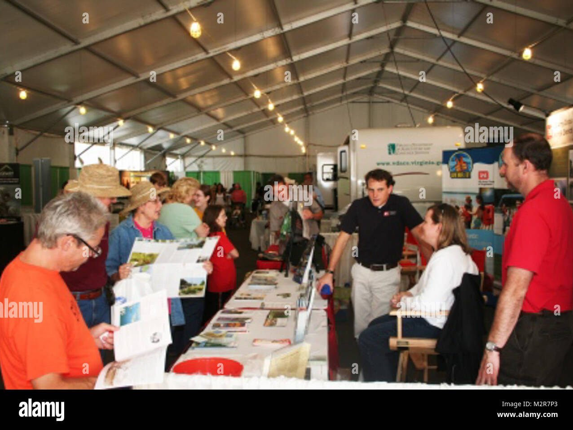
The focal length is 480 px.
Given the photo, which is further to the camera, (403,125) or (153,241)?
(403,125)

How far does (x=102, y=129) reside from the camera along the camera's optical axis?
14552 mm

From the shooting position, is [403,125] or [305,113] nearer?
[403,125]

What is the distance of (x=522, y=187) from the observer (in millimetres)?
2031

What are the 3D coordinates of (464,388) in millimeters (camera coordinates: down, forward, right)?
(491, 1352, 505)

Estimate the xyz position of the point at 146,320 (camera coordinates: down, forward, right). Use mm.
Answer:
(349, 1589, -465)

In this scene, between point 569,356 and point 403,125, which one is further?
point 403,125

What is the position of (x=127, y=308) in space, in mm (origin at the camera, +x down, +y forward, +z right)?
(326, 1662, -552)

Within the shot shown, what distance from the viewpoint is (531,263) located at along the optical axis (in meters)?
1.89

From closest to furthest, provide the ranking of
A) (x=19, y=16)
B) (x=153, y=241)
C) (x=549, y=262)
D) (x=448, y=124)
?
1. (x=549, y=262)
2. (x=153, y=241)
3. (x=19, y=16)
4. (x=448, y=124)

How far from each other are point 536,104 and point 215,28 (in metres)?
10.4

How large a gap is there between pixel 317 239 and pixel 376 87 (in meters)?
18.7

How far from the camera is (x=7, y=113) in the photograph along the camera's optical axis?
1048 centimetres

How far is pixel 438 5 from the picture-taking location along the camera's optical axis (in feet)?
34.0

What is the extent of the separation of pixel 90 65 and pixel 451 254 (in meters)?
8.72

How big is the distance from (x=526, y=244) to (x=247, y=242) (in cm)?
1073

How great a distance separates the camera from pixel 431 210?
302cm

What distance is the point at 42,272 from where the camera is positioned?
1426 millimetres

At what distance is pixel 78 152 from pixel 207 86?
5476 mm

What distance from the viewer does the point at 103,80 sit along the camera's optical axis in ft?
34.1

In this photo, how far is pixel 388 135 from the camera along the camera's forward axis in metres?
8.01

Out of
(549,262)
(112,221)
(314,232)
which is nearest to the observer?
(549,262)

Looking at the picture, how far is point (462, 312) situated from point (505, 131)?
62.2 ft
